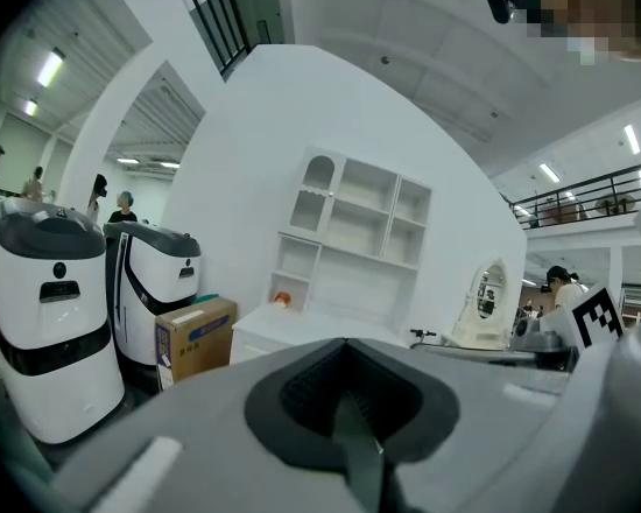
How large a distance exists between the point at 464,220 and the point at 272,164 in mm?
1794

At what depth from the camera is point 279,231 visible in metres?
1.091

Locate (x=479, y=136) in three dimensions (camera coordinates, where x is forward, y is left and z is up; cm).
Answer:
(295.5, -409.7, 318.5)

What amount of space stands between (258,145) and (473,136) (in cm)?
523.9

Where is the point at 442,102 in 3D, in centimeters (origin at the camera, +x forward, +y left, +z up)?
(269.1, -274.7, 366.1)

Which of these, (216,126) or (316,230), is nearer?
(316,230)

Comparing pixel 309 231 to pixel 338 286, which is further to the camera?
pixel 338 286

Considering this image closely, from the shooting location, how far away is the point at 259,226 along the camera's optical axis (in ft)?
4.361

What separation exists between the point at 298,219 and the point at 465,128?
5231 millimetres

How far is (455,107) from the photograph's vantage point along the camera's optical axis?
105.44 inches

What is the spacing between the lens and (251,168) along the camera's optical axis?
4.378 feet

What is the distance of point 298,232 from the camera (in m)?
1.087

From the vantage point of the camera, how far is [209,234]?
133.5 cm

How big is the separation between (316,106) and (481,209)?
1.911m

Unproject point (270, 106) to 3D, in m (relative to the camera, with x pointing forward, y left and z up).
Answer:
(1.333, 0.500, 1.390)

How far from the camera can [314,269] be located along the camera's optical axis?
3.611ft

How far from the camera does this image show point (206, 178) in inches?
52.85

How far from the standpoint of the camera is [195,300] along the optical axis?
1162mm

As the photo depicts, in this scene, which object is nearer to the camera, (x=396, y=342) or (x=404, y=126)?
(x=396, y=342)

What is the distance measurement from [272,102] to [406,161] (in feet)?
4.527

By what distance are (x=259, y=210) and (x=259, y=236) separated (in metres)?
0.202
